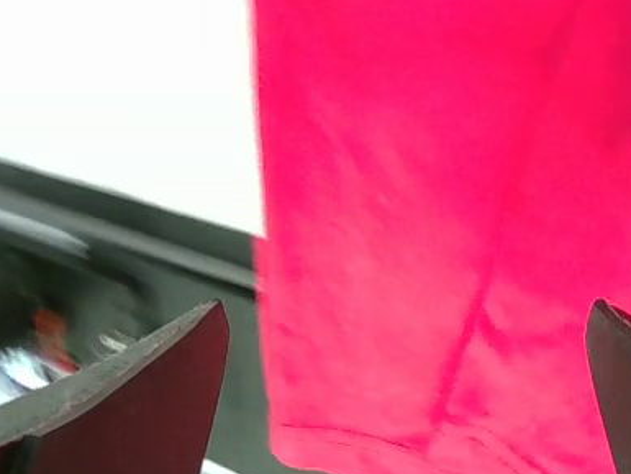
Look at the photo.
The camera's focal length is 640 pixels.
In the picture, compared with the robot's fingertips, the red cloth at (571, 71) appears higher.
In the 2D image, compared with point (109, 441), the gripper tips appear higher.
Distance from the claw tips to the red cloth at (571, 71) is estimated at 10.5 centimeters.
